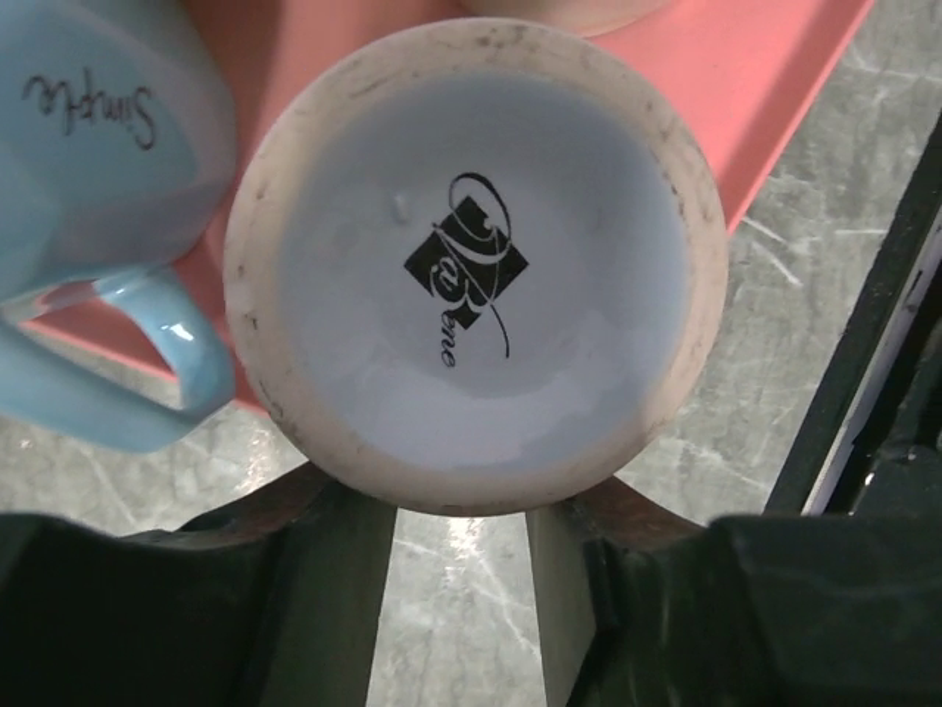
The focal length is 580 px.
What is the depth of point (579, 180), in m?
0.078
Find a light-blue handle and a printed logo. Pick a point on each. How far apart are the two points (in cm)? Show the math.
Light-blue handle: pixel (47, 391), depth ≈ 9.1 cm
Printed logo: pixel (468, 261), depth ≈ 8.1 cm
Gap in the image plane ≈ 7.0 cm
Depth gap = 9.1 − 8.1 = 1.0 cm
Distance = √(gap in the image plane² + depth gap²) = √(7.0² + 1.0²) = 7.1 cm
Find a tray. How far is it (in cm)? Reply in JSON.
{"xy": [741, 65], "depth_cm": 16.2}
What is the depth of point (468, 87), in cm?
7.3
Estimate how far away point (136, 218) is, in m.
0.102
